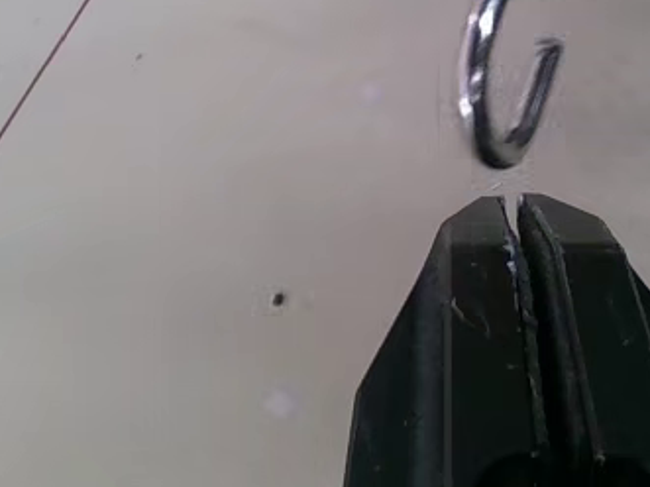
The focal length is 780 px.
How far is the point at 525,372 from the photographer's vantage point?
64mm

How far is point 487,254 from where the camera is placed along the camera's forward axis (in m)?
0.076

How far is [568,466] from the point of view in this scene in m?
0.061

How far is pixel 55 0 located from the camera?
256mm

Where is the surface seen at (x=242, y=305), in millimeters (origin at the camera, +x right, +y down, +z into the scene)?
(-19, 14, 189)

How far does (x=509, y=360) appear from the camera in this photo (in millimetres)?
65

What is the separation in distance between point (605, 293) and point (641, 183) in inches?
5.31

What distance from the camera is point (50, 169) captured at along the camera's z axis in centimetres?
21.9

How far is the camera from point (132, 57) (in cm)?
23.9

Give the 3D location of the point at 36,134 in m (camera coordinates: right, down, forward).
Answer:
(-0.080, -0.031, 0.227)

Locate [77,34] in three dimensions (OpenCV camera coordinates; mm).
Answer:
(-76, -65, 247)

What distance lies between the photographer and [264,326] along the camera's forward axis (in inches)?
7.27

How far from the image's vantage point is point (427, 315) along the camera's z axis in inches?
2.80
